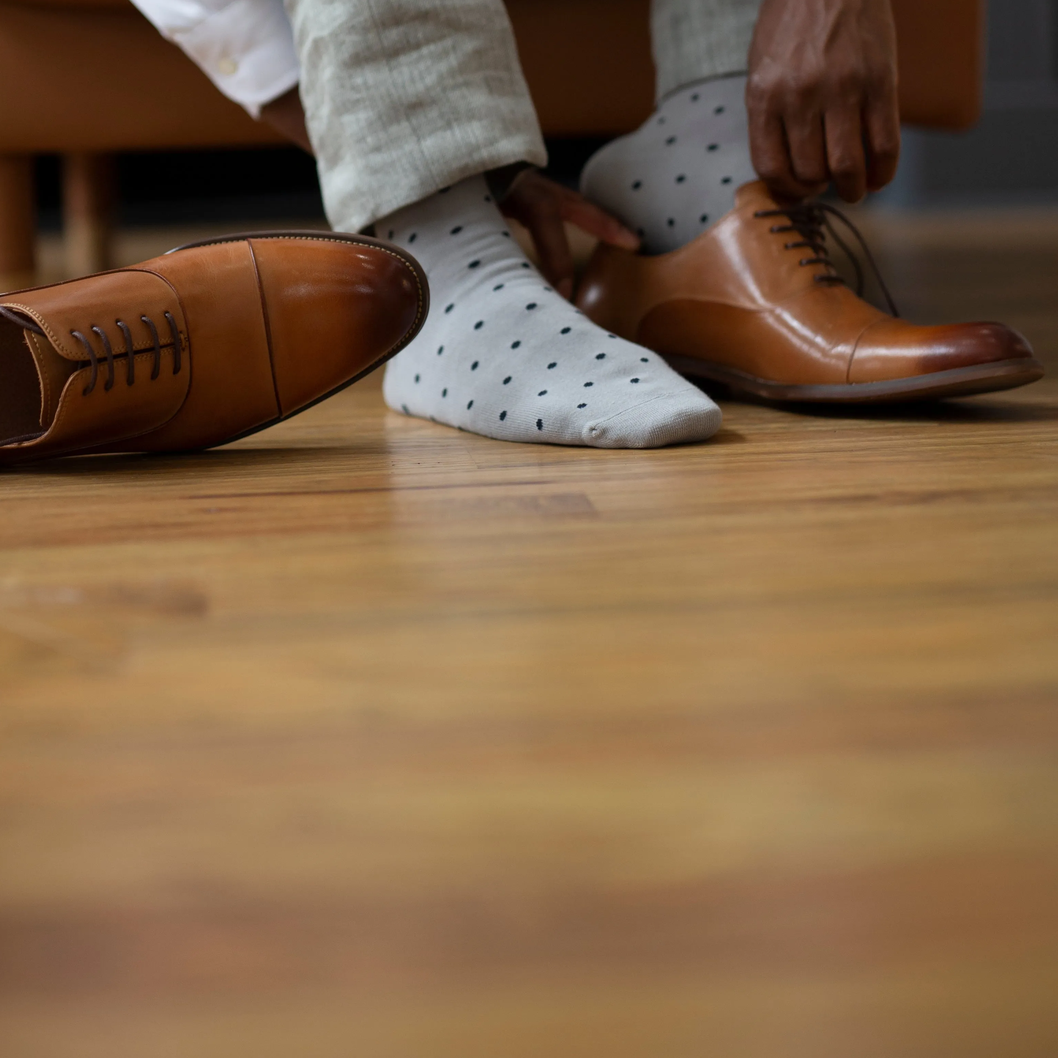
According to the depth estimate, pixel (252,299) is 112 cm from the camera.
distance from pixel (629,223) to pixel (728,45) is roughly 12 cm
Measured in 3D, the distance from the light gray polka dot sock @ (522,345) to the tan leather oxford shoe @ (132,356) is 20 cm.
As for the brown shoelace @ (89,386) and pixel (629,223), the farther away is pixel (629,223).
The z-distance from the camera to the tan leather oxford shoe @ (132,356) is 110 cm.
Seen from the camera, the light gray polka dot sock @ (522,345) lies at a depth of 116 cm.
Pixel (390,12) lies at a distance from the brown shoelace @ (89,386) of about 25 cm.
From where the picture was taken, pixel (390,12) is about 117 cm away.
